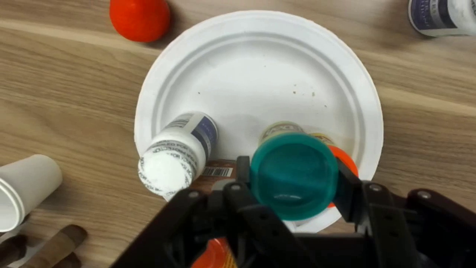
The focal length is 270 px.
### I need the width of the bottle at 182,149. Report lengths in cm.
Maybe 4.4 cm.

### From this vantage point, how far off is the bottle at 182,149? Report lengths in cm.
Approximately 19.2 cm.

